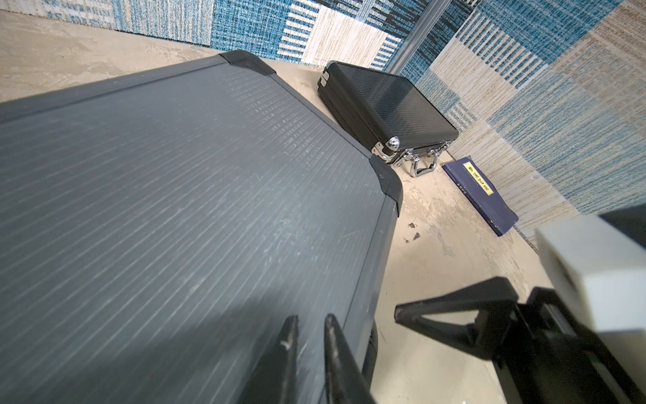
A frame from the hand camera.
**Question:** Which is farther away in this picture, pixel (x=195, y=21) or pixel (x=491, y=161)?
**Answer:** The farther one is pixel (x=491, y=161).

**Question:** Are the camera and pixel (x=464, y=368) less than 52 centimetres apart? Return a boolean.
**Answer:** True

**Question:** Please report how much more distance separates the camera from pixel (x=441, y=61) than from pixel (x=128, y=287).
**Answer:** Approximately 54.1 centimetres.

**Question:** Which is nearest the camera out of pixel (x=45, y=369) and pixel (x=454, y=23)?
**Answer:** Closer: pixel (x=45, y=369)

